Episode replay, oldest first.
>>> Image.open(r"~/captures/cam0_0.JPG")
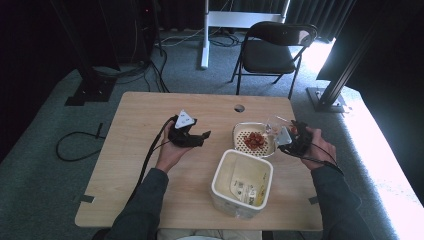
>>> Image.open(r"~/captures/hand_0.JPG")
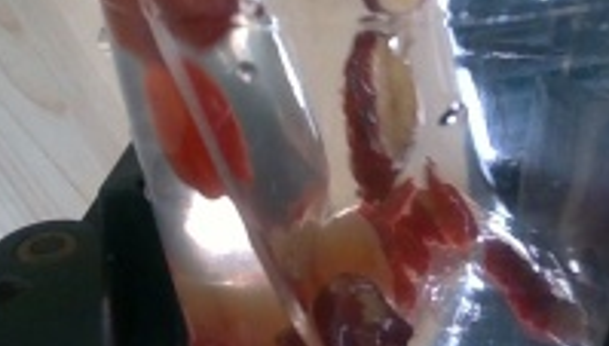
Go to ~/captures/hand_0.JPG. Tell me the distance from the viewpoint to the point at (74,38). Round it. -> 25 cm.
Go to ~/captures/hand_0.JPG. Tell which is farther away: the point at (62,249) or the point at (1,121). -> The point at (1,121).
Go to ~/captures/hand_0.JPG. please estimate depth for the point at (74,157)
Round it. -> 25 cm.
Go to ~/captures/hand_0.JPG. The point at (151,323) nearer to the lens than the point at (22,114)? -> Yes.
